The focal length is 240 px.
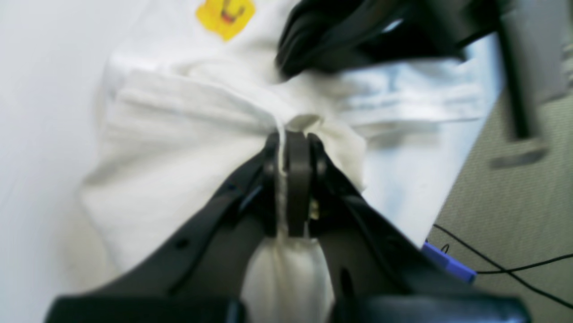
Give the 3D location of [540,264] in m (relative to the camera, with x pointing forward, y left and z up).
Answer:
(1.055, -1.107, -0.446)

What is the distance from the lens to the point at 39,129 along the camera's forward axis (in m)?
0.145

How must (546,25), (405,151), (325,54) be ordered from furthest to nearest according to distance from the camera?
(405,151)
(325,54)
(546,25)

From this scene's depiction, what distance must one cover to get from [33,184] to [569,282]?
1.768m

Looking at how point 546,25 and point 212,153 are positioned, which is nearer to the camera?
point 546,25

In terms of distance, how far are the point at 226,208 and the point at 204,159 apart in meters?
0.059

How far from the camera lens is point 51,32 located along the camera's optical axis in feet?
0.476

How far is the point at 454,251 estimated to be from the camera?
3.396 ft

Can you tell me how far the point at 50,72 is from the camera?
14.5cm

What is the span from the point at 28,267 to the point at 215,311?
0.608 ft

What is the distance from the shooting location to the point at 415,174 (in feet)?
0.557

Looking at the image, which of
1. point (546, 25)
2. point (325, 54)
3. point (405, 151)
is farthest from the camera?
point (405, 151)

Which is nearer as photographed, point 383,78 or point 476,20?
point 476,20

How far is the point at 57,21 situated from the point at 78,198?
0.109 m

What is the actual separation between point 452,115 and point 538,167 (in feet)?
4.364

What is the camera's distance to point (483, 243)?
1.043m

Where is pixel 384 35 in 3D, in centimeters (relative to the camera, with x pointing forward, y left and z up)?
(10.5, -4.0, 5.6)

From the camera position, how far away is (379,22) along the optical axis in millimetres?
94

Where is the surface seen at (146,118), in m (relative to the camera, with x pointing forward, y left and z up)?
(0.119, 0.071, 0.023)

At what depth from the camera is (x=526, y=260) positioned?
1060 millimetres

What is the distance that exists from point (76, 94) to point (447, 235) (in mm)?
1240

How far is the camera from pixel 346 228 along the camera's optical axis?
0.076m
